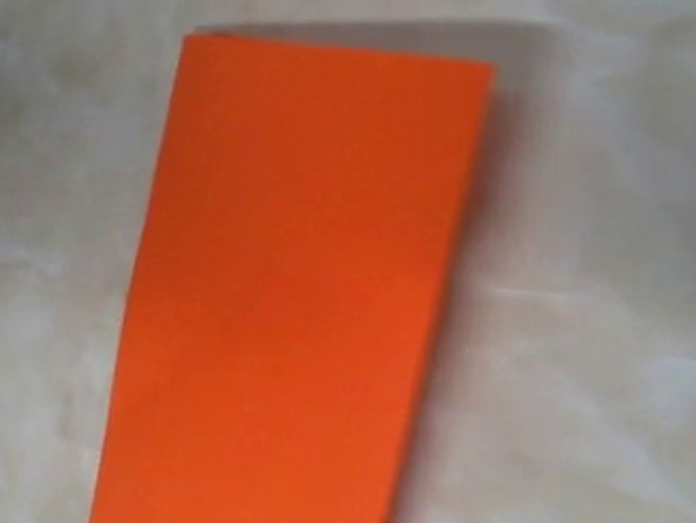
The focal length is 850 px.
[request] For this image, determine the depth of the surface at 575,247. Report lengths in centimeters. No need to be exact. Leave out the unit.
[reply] 17
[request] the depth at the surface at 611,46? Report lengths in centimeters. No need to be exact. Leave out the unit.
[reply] 17
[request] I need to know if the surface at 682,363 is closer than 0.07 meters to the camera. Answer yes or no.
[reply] no
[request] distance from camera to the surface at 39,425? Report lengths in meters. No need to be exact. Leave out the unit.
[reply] 0.26
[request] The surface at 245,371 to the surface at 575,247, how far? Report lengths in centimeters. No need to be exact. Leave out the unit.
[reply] 8
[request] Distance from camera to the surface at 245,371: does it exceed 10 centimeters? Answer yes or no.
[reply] yes
